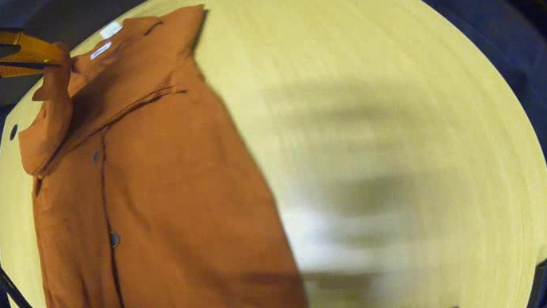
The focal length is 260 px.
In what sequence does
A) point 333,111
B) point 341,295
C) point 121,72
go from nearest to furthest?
1. point 341,295
2. point 333,111
3. point 121,72

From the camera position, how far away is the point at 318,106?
0.822 feet

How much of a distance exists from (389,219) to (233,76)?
0.769ft

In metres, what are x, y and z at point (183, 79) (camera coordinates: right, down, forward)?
(-0.100, -0.105, 0.281)

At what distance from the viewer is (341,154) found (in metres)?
0.230

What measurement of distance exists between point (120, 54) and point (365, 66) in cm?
38.2

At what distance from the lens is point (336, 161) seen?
0.229m

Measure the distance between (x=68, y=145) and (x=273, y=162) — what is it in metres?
0.334

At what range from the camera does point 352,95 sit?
0.246 m

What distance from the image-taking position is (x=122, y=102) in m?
0.294

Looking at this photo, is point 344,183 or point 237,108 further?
point 237,108

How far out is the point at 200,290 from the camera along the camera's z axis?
0.654ft

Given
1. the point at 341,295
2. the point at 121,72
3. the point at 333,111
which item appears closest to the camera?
the point at 341,295

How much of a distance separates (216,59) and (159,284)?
0.313 meters

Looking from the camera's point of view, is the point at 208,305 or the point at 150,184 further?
the point at 150,184

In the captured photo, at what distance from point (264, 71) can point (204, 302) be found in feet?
0.928

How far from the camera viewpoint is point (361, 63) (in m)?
0.256

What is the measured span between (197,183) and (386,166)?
0.181m

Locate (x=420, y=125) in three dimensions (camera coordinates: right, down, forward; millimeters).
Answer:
(144, -39, 221)

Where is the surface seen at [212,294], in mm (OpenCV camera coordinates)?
(-52, 146, 197)

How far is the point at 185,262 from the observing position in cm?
21.3

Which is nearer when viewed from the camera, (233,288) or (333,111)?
(233,288)

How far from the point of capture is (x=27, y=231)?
1.050ft
